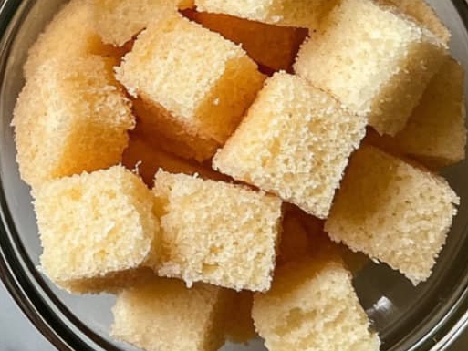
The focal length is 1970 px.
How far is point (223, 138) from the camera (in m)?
0.35
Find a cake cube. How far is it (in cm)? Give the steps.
Position in the image: (371, 59)
Edge pixels: (316, 28), (424, 90)
Span in the image = √((424 − 316)² + (90 − 28)²) = 125 px
Physical span ≈ 2.2 cm
Distance = focal length × physical span ÷ span in the image = 1970 × 2.2 ÷ 125 = 34.7 cm
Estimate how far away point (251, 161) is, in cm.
33.8
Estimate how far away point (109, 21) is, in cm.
35.3
